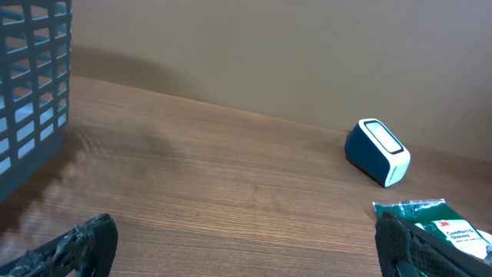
Q1. Along the approach vector, what's the offset from the TCP to the packet?
A1. Looking down the gripper's axis, the fingertips are behind the packet by 0.229 m.

Q2. Lateral shift needed to align the end effector with the packet?
A2. The horizontal offset in the image from the tool tip to the packet is 0.290 m to the right.

